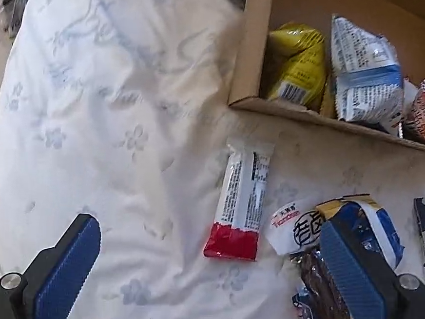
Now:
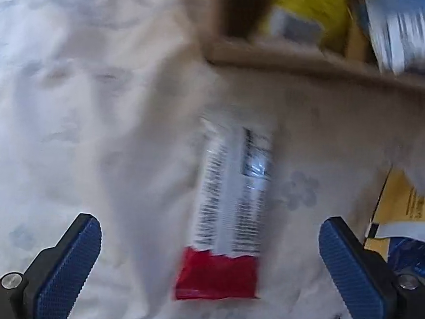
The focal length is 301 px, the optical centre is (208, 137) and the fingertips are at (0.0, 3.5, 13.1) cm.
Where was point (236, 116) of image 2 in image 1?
[248, 143]
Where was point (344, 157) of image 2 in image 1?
[315, 176]
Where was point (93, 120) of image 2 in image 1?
[157, 135]
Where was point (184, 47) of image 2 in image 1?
[217, 95]
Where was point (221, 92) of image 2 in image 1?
[238, 127]
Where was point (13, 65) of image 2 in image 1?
[84, 86]
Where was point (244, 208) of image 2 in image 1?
[252, 200]
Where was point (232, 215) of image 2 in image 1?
[244, 204]
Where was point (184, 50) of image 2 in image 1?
[216, 98]
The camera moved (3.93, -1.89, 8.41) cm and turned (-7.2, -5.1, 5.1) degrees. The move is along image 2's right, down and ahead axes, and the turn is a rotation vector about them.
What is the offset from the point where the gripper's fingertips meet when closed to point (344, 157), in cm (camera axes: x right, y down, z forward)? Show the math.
In image 1: (315, 176)
Lens distortion: significant, but it mostly cancels in the depth
Corrected for the turn = (315, 176) rotated by (7.2, 5.1, -5.1) degrees = (347, 128)
Disparity in y = 128 − 157 = -29 px
Pixels from centre = 128 − 137 = -9 px
Depth = (focal length × move down − pixels from centre × move ahead) ÷ disparity = (301 × (-1.89) − (-9) × 8.41) ÷ (-29) = (-568.89 − (-75.69)) ÷ (-29) = -493.2 ÷ (-29) = 17.0 cm
Right of the camera ≈ 8.3 cm
Down from the camera ≈ 1.2 cm
Offset = (right, down, depth) − fingertips = (8.3, 1.2, 17.0) − (0.0, 3.5, 13.1) = (8.3, -2.3, 3.9) cm
Between the fingers? no
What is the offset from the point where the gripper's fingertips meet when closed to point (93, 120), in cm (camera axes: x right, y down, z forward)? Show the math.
In image 1: (157, 135)
Lens distortion: small
Corrected for the turn = (157, 135) rotated by (7.2, 5.1, -5.1) degrees = (182, 101)
Disparity in x = 182 − 93 = 89 px
Pixels from centre = 182 − 208 = -26 px
Depth = (focal length × move right − pixels from centre × move ahead) ÷ disparity = (301 × 3.93 − (-26) × 8.41) ÷ 89 = (1182.93 − (-218.66)) ÷ 89 = 1401.59 ÷ 89 = 15.7 cm
Right of the camera ≈ -6.3 cm
Down from the camera ≈ -0.9 cm
Offset = (right, down, depth) − fingertips = (-6.3, -0.9, 15.7) − (0.0, 3.5, 13.1) = (-6.3, -4.4, 2.6) cm
Between the fingers? no
